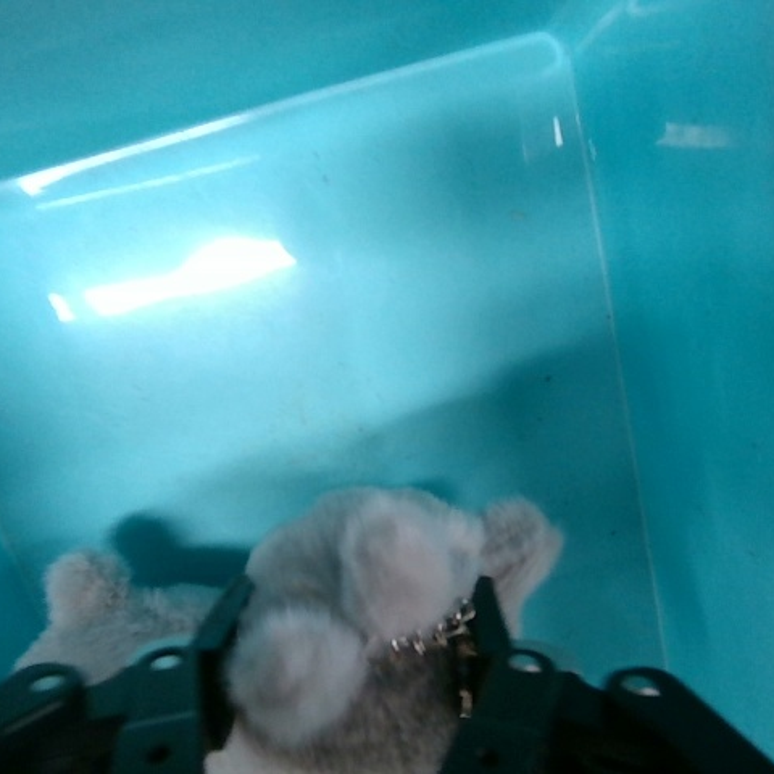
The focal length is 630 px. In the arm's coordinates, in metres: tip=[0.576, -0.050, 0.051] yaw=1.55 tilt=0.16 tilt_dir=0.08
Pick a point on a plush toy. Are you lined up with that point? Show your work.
Plush toy: pixel (336, 673)
Going straight down, the gripper lands at: (360, 630)
Error right in the image: about -0.003 m
Error up in the image: about 0.013 m, ignoring height (the point only appears below the landing spot because of the viewpoint)
Image right, in the arm's axes = (cos(yaw), sin(yaw)) = (cos(1.55), sin(1.55)) = (0.021, 1.000)
Image up, in the arm's axes = (-sin(yaw), cos(yaw)) = (-1.000, 0.021)
Move = error right * image right + error up * image up = -0.003 * (0.021, 1.000) + 0.013 * (-1.000, 0.021) = (-0.013, -0.003) m
Goal = tip + move = (0.576, -0.050) + (-0.013, -0.003) = (0.563, -0.053) m
Distance to move = sqrt((-0.013)^2 + (-0.003)^2) = 0.013 m
Lined up (within 0.02 m)? 0.013 < 0.02, so yes
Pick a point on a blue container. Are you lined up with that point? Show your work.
Blue container: pixel (224, 262)
Going straight down, the gripper lands at: (360, 630)
Error right in the image: about -0.042 m
Error up in the image: about 0.093 m
Image right, in the arm's axes = (cos(yaw), sin(yaw)) = (cos(1.55), sin(1.55)) = (0.021, 1.000)
Image up, in the arm's axes = (-sin(yaw), cos(yaw)) = (-1.000, 0.021)
Move = error right * image right + error up * image up = -0.042 * (0.021, 1.000) + 0.093 * (-1.000, 0.021) = (-0.094, -0.040) m
Goal = tip + move = (0.576, -0.050) + (-0.094, -0.040) = (0.482, -0.090) m
Distance to move = sqrt((-0.094)^2 + (-0.040)^2) = 0.102 m
Lined up (within 0.02 m)? 0.102 >= 0.02, so no
